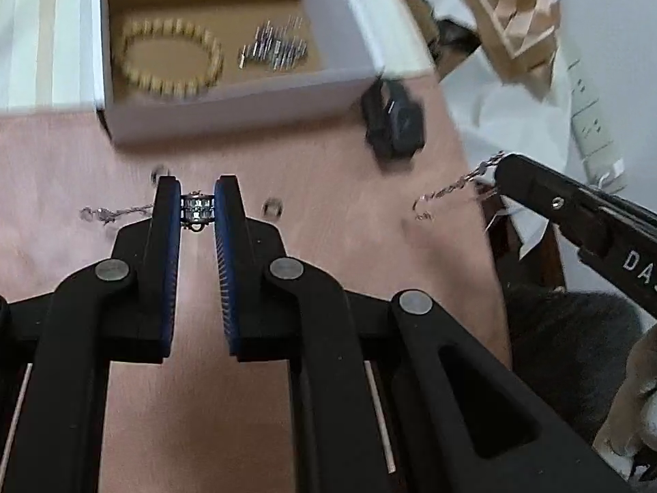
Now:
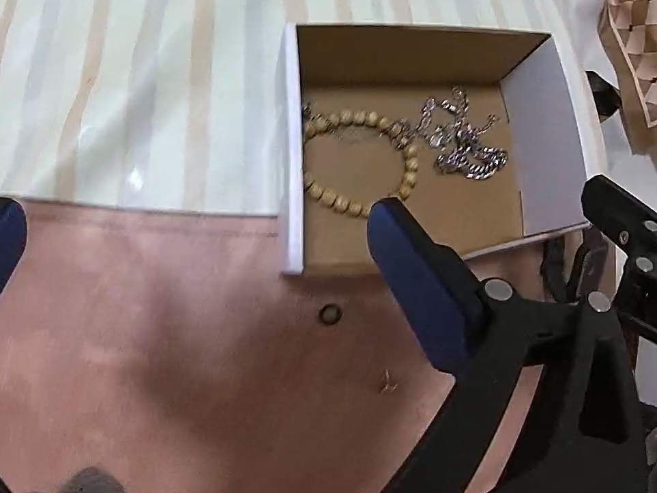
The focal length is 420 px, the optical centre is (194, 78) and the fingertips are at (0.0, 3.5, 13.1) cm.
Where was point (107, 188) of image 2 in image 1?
out of view
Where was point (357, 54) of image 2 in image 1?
out of view
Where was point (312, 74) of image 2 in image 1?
out of view
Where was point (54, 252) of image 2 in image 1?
out of view
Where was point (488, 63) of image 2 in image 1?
out of view
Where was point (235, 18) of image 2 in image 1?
out of view
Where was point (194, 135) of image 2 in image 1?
[43, 49]
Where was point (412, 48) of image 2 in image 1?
out of view
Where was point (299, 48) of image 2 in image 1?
out of view
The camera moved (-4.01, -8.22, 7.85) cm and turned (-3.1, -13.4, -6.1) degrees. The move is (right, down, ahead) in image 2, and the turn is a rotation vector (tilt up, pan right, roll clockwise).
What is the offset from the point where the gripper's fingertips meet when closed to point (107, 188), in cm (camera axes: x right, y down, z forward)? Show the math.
Match in image 1: out of view, so can't triangulate
Depth ≈ 24.6 cm
Right of the camera ≈ -5.3 cm
Down from the camera ≈ 6.7 cm
From the fingertips = (right, down, depth) - fingertips = (-5.3, 6.7, 24.6) - (0.0, 3.5, 13.1) = (-5.3, 3.2, 11.5) cm
Would closing now pinch that exact spot? no
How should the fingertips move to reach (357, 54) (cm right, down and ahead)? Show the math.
Match in image 1: out of view, so can't triangulate
Depth ≈ 22.3 cm
Right of the camera ≈ 9.2 cm
Down from the camera ≈ -1.3 cm
From the fingertips = (right, down, depth) - fingertips = (9.2, -1.3, 22.3) - (0.0, 3.5, 13.1) = (9.2, -4.8, 9.2) cm
Would closing now pinch that exact spot? no
